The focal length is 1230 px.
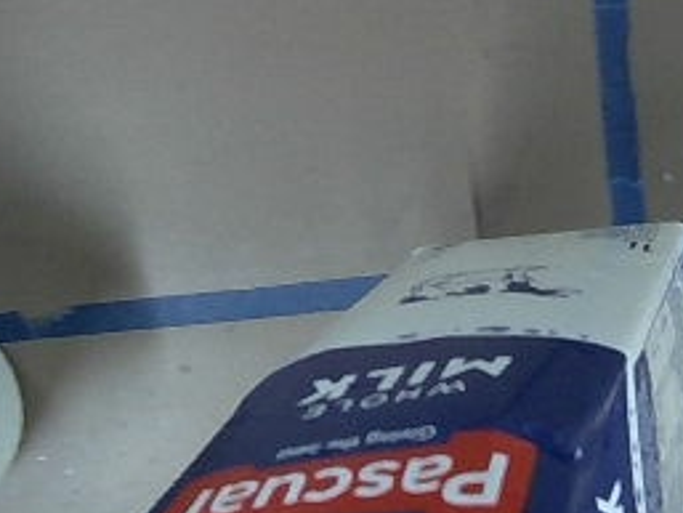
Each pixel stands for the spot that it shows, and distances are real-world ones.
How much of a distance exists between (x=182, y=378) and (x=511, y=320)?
161 mm

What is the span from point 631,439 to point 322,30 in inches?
7.11

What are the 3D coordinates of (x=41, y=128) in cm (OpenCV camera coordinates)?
(-9.0, -3.8, 37.7)

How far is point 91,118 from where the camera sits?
374mm

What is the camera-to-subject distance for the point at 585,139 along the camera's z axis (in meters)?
0.363

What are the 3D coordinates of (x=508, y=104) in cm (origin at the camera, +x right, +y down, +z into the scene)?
(4.9, -4.5, 36.3)

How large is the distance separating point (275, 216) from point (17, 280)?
3.32 inches

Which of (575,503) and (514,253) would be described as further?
(514,253)

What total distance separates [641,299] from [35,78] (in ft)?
0.654

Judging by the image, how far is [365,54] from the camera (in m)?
0.363

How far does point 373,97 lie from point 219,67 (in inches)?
1.82

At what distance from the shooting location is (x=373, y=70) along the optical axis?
36.4cm

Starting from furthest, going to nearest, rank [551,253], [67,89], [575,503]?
1. [67,89]
2. [551,253]
3. [575,503]

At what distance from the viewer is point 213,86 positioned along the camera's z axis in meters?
0.369

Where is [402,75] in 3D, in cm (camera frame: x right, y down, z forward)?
(1.8, -5.3, 36.4)

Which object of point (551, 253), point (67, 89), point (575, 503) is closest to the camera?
point (575, 503)

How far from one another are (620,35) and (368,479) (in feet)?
0.665

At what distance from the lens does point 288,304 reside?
38.3 centimetres

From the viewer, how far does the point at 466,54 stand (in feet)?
1.183

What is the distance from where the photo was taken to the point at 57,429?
1.315 ft

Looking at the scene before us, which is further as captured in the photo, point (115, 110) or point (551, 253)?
point (115, 110)

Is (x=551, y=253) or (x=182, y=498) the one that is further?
(x=551, y=253)

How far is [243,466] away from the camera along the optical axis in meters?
0.210
